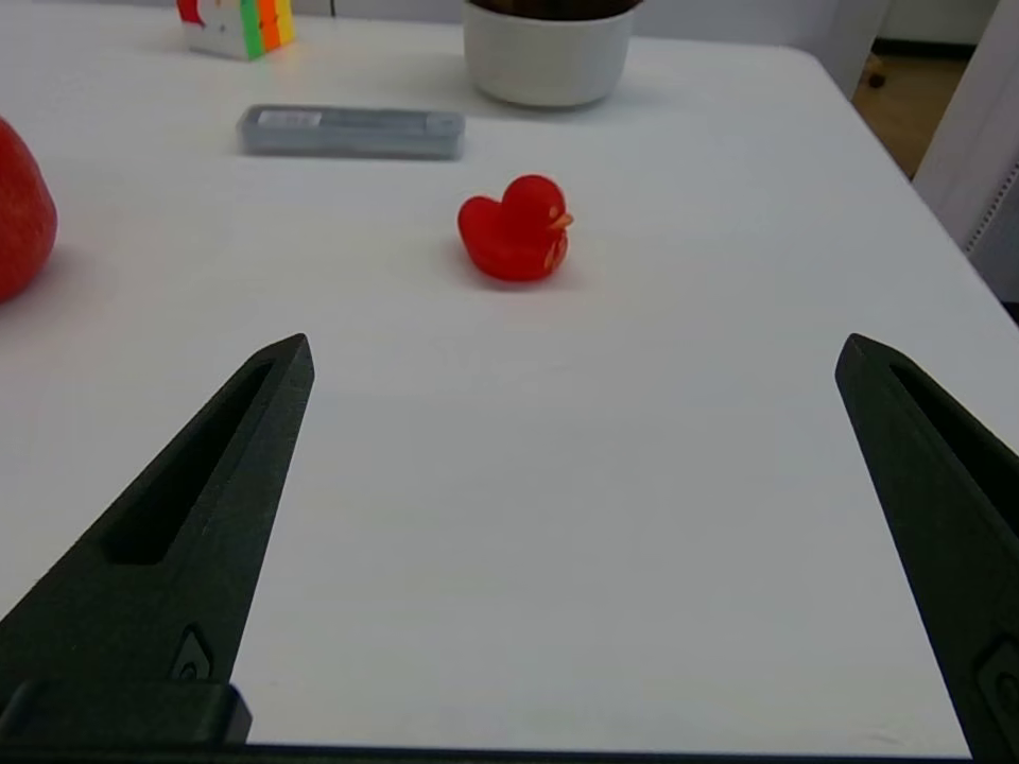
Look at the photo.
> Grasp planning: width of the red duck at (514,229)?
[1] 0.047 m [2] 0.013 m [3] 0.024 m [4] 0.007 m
1
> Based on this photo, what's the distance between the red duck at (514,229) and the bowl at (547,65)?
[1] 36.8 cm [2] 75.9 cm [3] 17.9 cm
3
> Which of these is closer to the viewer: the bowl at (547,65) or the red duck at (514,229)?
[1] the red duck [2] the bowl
1
